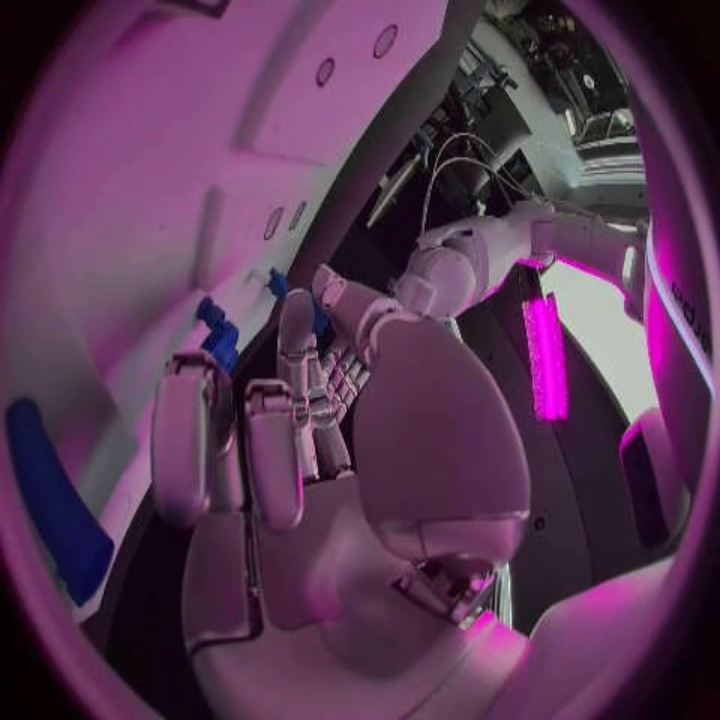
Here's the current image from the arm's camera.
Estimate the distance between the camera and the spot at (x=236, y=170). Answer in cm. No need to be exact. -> 7
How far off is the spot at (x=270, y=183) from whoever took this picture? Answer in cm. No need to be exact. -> 9
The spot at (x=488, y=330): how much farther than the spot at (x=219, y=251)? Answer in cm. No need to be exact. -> 195
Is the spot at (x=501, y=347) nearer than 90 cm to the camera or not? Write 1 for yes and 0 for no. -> 0
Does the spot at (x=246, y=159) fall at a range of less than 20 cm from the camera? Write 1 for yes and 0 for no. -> 1
